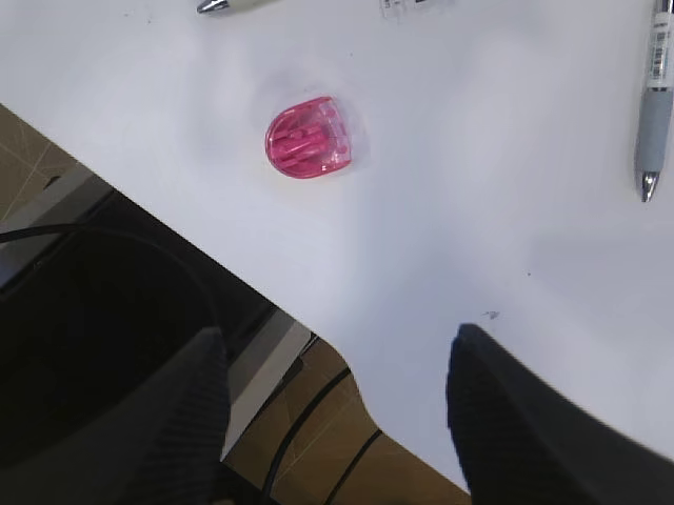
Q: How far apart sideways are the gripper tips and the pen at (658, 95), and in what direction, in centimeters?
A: Right by 15 centimeters
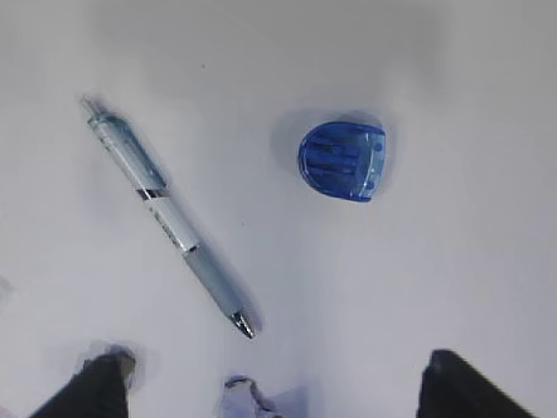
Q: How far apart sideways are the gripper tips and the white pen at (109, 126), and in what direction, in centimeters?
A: Left by 8 centimeters
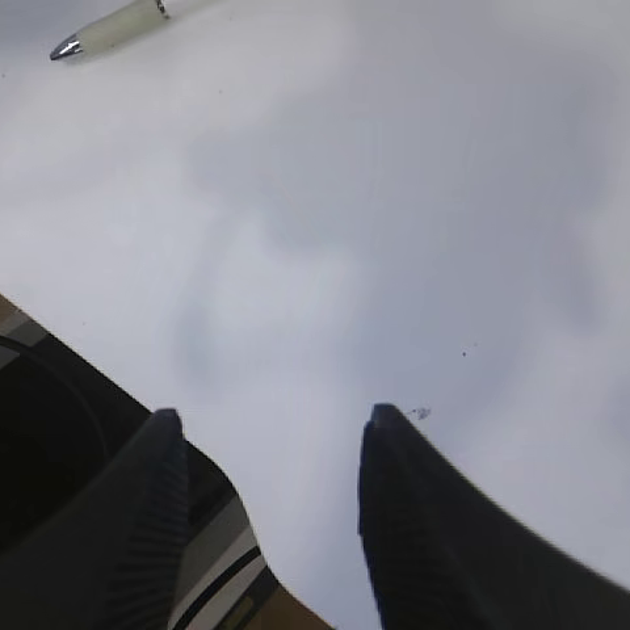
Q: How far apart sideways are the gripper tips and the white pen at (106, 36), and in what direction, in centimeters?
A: Left by 7 centimeters
